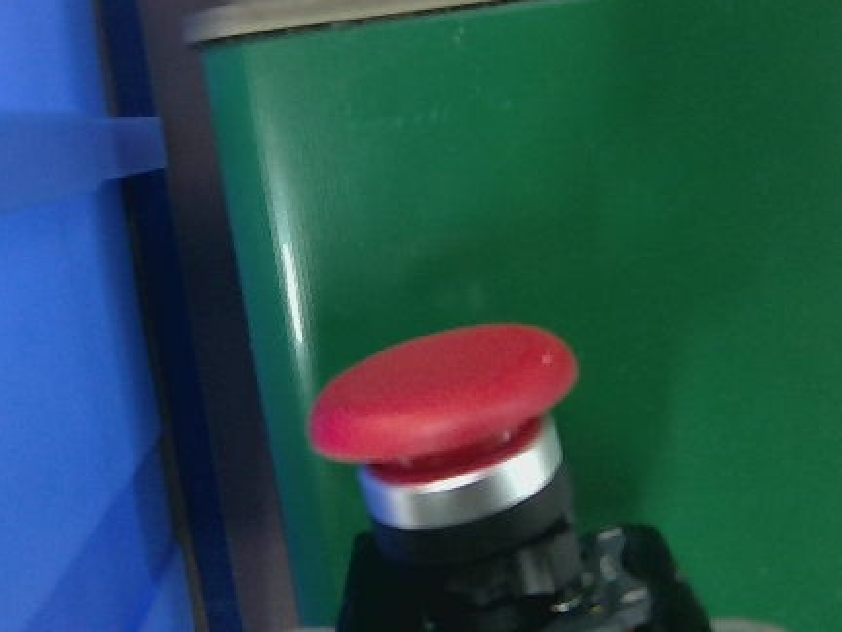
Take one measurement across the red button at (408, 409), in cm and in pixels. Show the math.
Actual span ≈ 4.4 cm
Edge pixels: (313, 441), (572, 355)
Apparent span = √((572 − 313)² + (441 − 355)²) = 273 px
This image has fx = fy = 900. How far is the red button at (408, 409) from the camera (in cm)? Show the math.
Distance from the camera = focal length × actual span / apparent span = 900 × 4.4 / 273 = 14.5 cm
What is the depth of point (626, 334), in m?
0.180
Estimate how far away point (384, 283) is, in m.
0.177
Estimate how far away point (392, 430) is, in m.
0.135
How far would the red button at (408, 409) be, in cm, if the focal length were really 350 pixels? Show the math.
Distance from the camera = focal length × actual span / apparent span = 350 × 4.4 / 273 = 5.6 cm
